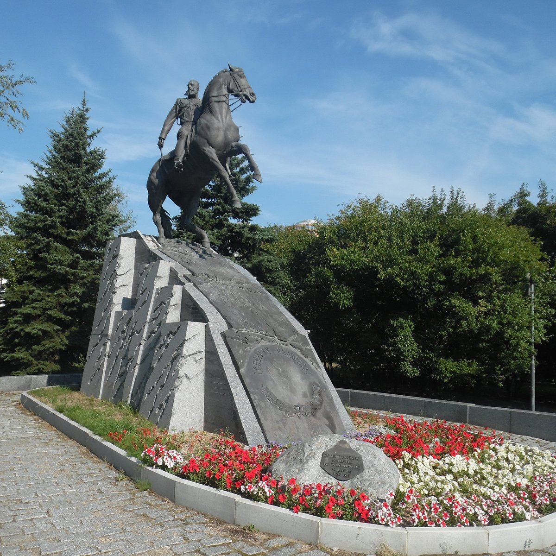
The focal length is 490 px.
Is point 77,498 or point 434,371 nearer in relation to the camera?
point 77,498

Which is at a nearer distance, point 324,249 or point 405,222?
point 405,222

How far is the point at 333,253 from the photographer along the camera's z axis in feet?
53.7

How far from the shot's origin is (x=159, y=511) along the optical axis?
5.05m

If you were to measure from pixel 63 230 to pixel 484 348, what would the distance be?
53.0ft

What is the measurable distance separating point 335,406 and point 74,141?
59.0 ft

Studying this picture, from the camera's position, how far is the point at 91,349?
12.6 metres

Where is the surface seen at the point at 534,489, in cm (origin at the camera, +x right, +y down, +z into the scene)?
(274, 226, 527)

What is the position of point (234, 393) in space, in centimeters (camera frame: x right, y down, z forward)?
(-66, 175, 750)

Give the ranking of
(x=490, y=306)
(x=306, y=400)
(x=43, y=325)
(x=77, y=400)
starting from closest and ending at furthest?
1. (x=306, y=400)
2. (x=77, y=400)
3. (x=490, y=306)
4. (x=43, y=325)

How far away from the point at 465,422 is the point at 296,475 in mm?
6110

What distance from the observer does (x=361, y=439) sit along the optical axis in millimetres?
7219

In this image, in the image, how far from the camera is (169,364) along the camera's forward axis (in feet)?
27.0

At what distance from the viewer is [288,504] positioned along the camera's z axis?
15.2 feet

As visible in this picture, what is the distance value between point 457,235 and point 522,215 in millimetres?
9467

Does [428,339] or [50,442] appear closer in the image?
[50,442]

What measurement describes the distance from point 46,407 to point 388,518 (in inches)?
336

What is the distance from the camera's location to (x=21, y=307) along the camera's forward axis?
19000 mm

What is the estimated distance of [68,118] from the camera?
21.8 metres

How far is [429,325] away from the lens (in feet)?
49.5

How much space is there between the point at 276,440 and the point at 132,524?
282 centimetres

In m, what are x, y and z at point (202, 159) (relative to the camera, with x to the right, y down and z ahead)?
(-1.78, -2.80, 11.63)

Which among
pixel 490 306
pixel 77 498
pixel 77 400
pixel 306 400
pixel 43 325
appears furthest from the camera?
pixel 43 325
